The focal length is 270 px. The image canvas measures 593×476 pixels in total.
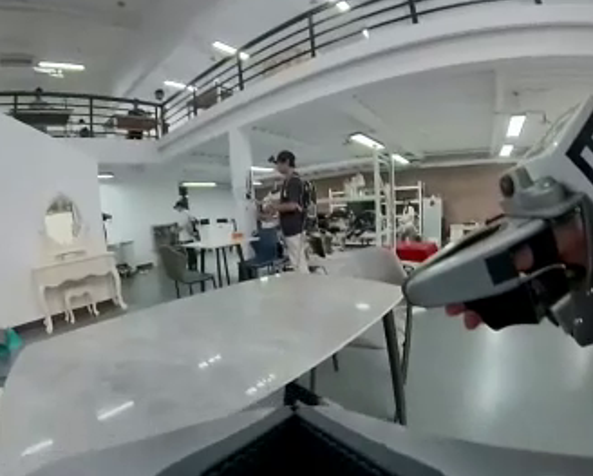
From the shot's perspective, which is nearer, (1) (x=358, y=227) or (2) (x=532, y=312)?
(2) (x=532, y=312)

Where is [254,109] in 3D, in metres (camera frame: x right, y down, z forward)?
(-0.601, -1.868, 3.803)

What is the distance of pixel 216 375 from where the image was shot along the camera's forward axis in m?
0.48

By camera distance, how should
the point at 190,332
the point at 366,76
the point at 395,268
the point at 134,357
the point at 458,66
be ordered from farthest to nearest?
the point at 366,76, the point at 458,66, the point at 395,268, the point at 190,332, the point at 134,357

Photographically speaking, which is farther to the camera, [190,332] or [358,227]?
[358,227]

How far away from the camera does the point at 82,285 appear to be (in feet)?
9.02

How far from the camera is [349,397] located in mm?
1361

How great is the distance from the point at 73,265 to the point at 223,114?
3.02m

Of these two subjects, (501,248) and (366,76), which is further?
(366,76)

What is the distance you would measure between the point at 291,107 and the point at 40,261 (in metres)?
3.62

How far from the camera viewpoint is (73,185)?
2.86m

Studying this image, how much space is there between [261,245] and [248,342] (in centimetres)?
308.7

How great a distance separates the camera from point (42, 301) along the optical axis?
2.32 meters

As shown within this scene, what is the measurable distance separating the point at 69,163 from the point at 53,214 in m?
0.69

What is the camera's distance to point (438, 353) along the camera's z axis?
66.96 inches

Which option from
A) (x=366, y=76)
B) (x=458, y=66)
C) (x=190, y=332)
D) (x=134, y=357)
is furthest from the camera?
(x=366, y=76)

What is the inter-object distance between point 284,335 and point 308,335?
2.40 inches

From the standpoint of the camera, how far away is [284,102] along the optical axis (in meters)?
3.52

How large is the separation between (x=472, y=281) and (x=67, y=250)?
12.658 ft

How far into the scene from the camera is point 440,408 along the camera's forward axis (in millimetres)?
1175

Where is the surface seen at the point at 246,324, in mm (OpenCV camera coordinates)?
(-143, 247, 740)

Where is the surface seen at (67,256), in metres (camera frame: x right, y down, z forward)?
(-2.723, 0.135, 2.675)

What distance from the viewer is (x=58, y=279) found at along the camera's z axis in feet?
8.06
